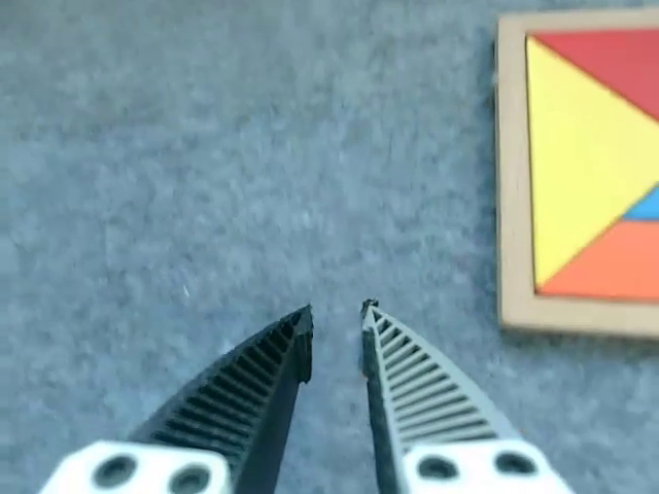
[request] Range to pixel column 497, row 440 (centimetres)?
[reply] Approximately 7.9 cm.
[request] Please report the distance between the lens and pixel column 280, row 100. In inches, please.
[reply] 7.5 in.
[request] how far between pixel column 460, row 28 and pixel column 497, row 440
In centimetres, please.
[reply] It comes to 16.5 cm.
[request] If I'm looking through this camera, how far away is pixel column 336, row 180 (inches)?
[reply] Around 6.9 in.
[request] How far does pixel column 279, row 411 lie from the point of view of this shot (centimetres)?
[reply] Its depth is about 10.4 cm.
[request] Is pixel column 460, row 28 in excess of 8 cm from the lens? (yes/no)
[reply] Yes
